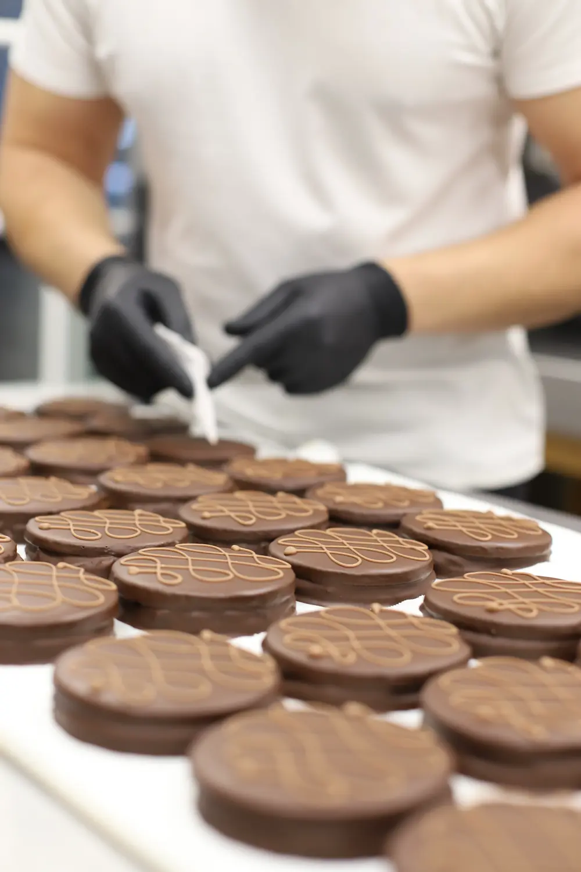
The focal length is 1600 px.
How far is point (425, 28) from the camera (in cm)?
131.1
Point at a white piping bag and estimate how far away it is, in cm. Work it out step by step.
Position in the image: (198, 382)
Edges: (164, 324), (214, 444)
Size in pixels = √((214 - 164)² + (444 - 324)²) = 130 px
Actual size ≈ 10.6 cm
Distance = focal length · actual size / size in pixels = 1600 · 10.6 / 130 = 130.5 cm
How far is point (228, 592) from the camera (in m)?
0.98
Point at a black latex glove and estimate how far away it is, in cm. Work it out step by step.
Position in the image: (316, 328)
Edges: (210, 375), (400, 293)
Size in pixels = √((400 - 210)² + (375 - 293)²) = 207 px
Actual size ≈ 16.9 cm
Distance = focal length · actual size / size in pixels = 1600 · 16.9 / 207 = 130.6 cm
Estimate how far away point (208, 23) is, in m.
1.37
